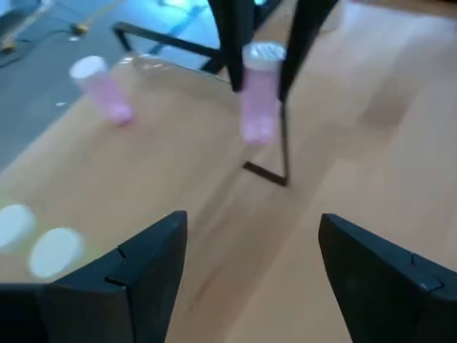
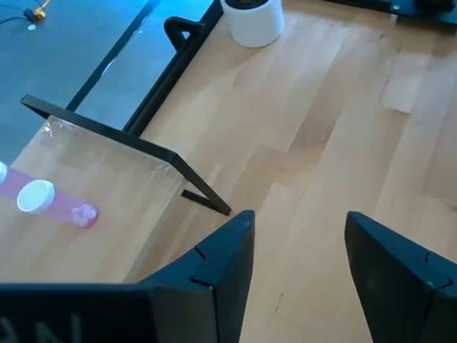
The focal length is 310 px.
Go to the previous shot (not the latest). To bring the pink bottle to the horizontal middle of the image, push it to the right.
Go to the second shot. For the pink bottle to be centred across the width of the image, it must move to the right.
